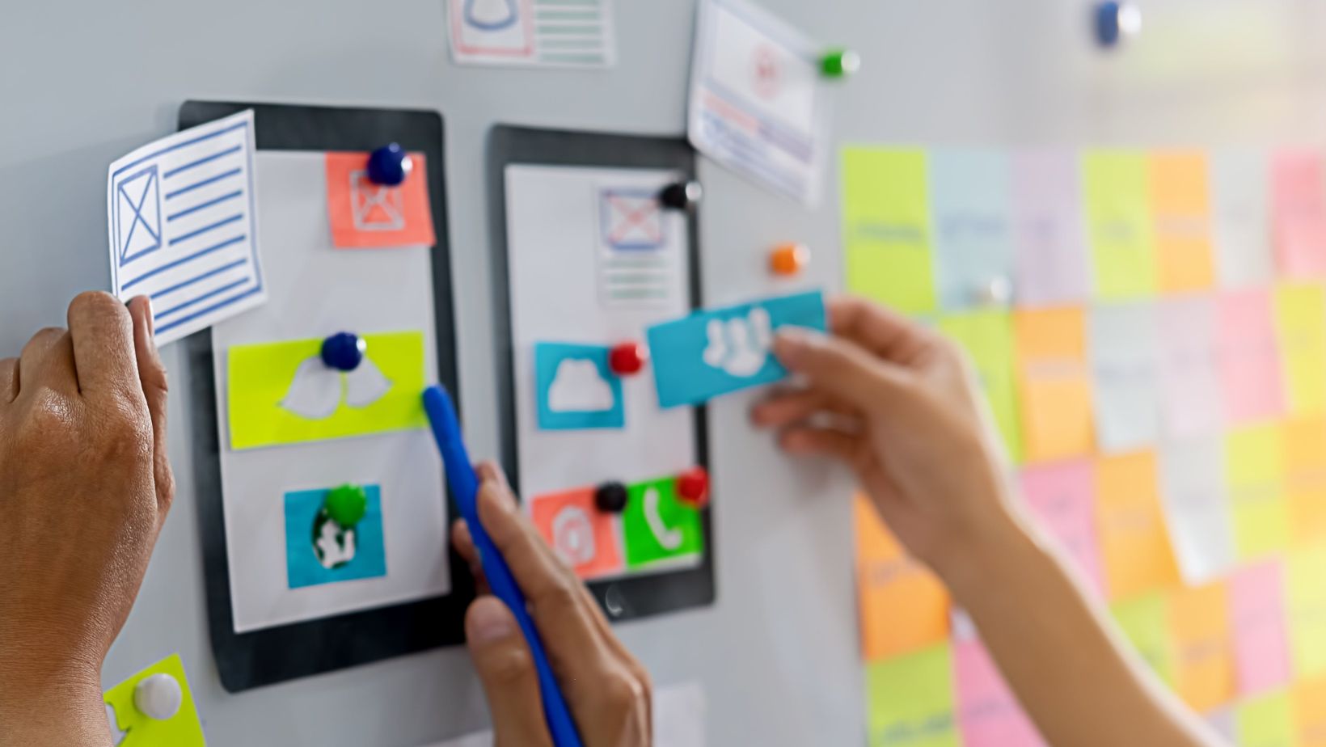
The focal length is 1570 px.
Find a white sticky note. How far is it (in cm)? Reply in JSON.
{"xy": [188, 225], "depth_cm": 54.6}
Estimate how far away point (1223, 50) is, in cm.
87.3
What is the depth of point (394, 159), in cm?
57.4
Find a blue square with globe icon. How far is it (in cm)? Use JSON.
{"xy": [331, 540], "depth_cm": 57.9}
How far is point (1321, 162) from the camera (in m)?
0.93
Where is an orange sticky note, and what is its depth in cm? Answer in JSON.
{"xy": [894, 592], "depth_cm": 73.8}
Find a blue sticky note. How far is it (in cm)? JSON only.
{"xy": [725, 348], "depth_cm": 67.3}
